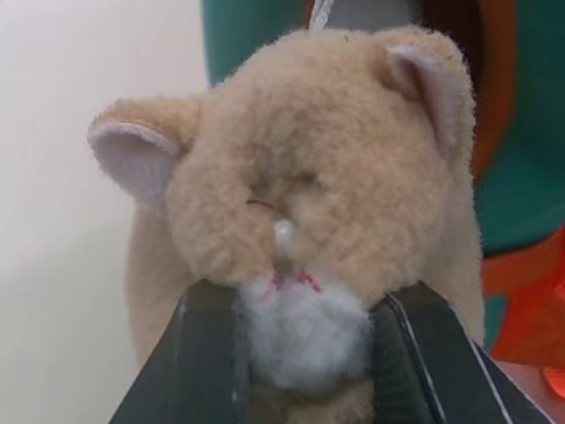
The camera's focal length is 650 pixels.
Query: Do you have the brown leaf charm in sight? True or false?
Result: false
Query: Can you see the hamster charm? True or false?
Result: true
